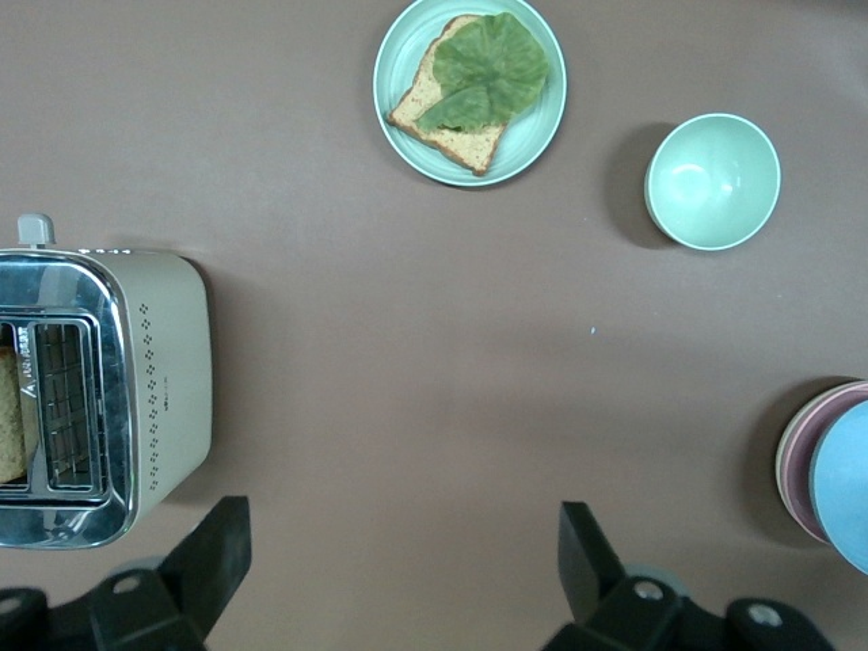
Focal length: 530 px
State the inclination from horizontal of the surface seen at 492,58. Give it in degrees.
5°
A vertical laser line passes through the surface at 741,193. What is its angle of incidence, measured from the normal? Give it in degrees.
35°
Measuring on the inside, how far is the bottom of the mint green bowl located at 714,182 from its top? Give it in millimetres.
33 mm
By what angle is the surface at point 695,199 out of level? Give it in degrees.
4°
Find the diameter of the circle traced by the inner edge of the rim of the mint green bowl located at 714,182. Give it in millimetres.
127 mm
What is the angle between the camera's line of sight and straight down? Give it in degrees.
7°
